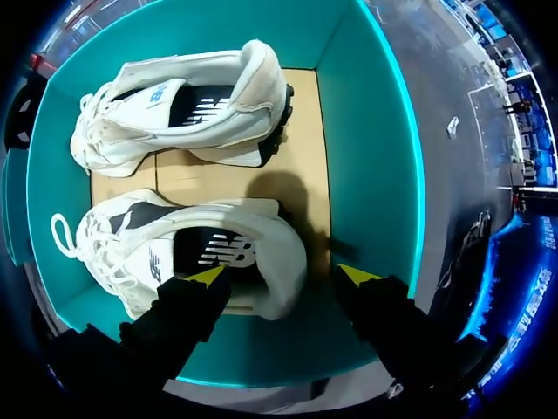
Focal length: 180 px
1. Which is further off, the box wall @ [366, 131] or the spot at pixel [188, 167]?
The spot at pixel [188, 167]
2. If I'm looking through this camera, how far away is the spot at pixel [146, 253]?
3.9 in
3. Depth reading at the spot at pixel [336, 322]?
5.7 in
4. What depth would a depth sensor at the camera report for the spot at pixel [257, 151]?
6.8 in
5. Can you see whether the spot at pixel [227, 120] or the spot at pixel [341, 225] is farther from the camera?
The spot at pixel [341, 225]
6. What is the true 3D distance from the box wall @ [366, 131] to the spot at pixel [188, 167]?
7.3 in
